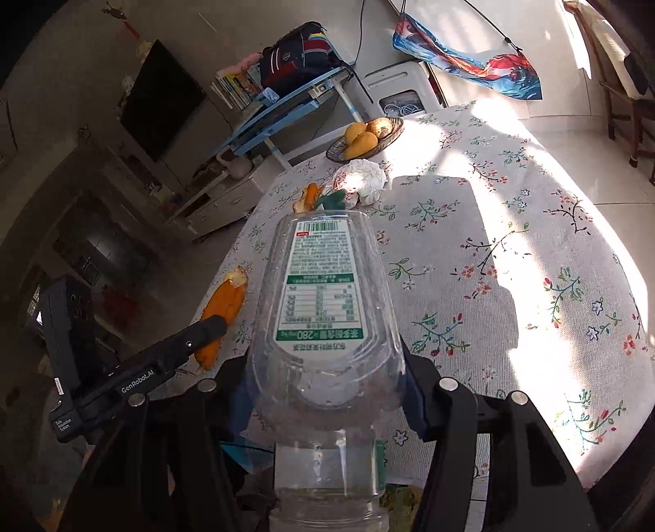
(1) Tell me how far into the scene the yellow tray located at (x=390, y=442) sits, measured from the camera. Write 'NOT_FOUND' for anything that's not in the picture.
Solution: NOT_FOUND
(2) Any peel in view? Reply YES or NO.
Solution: YES
